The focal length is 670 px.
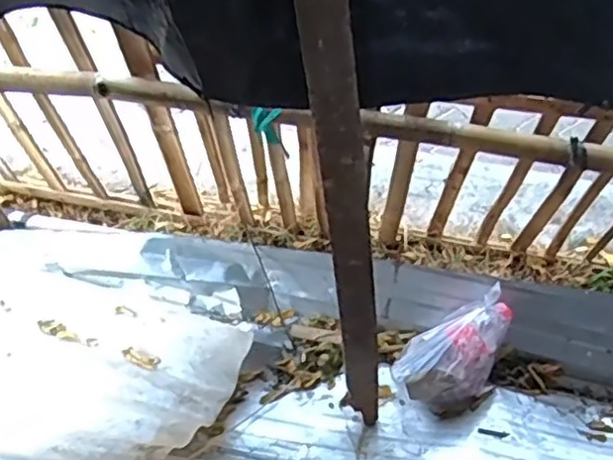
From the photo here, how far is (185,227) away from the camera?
4.646 ft

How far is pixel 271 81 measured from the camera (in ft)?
2.387

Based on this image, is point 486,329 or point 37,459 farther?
point 486,329

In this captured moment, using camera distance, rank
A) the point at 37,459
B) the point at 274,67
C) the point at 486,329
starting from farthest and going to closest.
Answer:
the point at 486,329 > the point at 37,459 > the point at 274,67

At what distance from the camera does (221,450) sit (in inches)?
44.02

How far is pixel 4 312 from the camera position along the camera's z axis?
1.298 metres

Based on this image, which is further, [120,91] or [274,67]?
[120,91]

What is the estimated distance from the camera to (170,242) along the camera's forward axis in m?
1.230

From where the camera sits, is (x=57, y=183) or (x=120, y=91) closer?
(x=120, y=91)

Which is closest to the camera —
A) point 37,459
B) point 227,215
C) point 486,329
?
point 37,459

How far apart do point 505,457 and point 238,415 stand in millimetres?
453

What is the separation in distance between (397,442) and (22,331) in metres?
0.709

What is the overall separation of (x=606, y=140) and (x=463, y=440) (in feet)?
1.719

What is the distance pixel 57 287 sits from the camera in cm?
129.2

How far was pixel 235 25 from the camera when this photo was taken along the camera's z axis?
691 millimetres

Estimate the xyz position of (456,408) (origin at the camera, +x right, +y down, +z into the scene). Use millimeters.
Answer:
(256, 306, 1137)

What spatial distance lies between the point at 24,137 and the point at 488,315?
914 mm

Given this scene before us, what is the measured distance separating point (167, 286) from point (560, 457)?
2.436 ft

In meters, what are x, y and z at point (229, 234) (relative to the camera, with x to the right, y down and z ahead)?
(-0.155, 0.009, 1.355)

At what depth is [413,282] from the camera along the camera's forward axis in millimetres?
1186

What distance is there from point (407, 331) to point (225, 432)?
0.367 m

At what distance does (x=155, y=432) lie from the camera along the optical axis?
41.23 inches

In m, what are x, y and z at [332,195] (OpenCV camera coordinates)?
(0.031, -0.040, 0.790)
